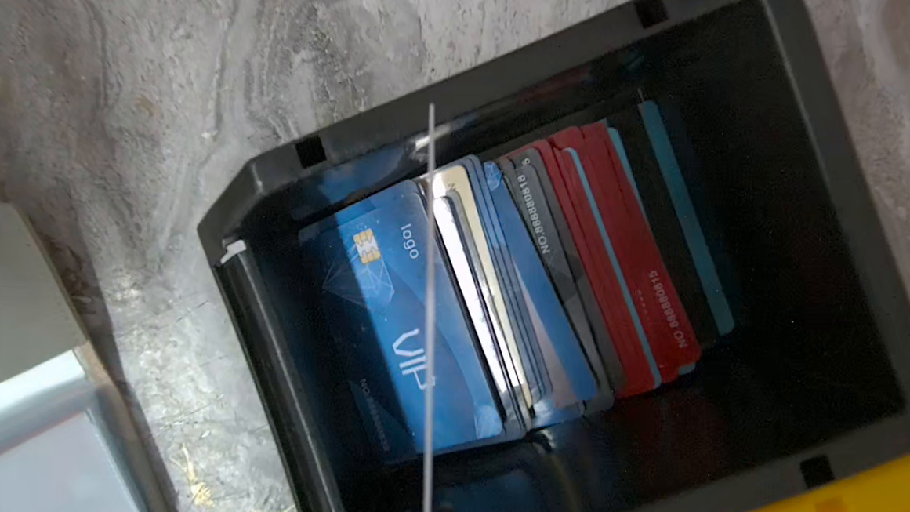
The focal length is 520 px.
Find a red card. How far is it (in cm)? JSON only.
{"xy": [576, 208], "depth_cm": 18.6}
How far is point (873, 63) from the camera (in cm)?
20.0
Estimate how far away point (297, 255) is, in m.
0.196
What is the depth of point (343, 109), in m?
0.211
